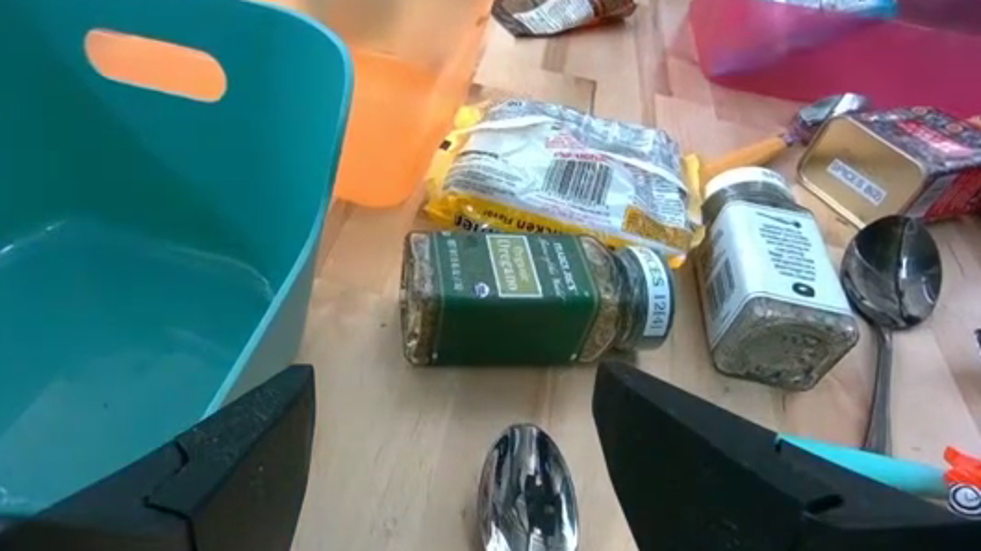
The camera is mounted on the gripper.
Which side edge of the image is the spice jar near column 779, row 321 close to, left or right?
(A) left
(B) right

(B) right

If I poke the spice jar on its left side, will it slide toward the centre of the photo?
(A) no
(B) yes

(A) no

